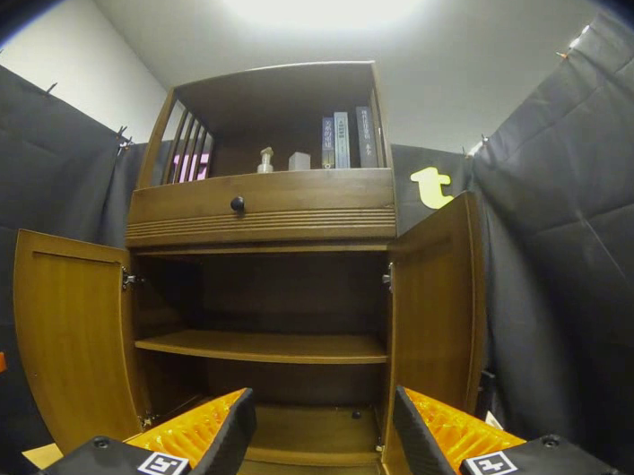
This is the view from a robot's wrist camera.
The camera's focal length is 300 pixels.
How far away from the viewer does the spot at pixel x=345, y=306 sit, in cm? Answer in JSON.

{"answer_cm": 79.1}

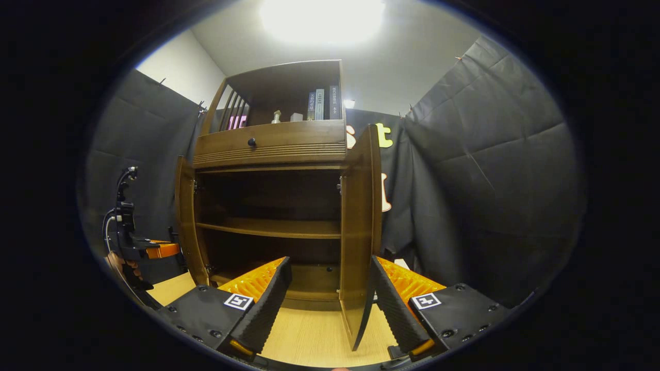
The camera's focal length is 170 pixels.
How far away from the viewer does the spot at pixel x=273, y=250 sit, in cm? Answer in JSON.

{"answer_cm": 78.1}

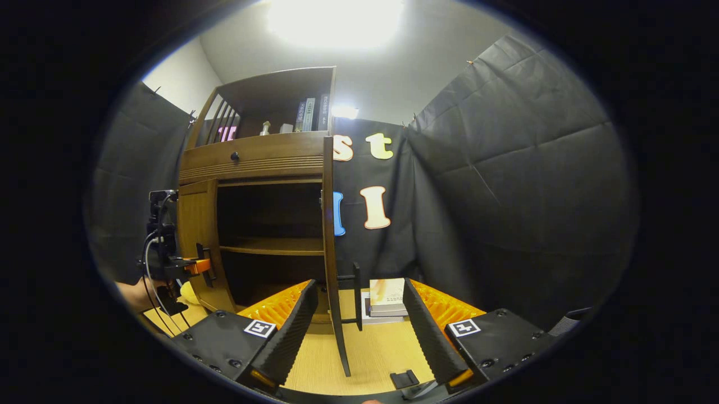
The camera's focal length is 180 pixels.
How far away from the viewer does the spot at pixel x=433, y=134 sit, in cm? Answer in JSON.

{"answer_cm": 96.2}

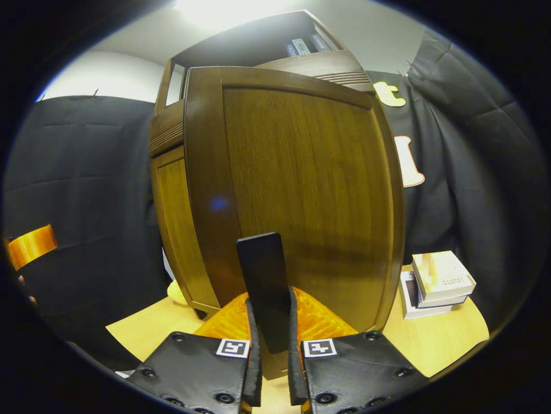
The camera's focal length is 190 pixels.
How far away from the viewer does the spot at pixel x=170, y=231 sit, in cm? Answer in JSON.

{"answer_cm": 42.5}

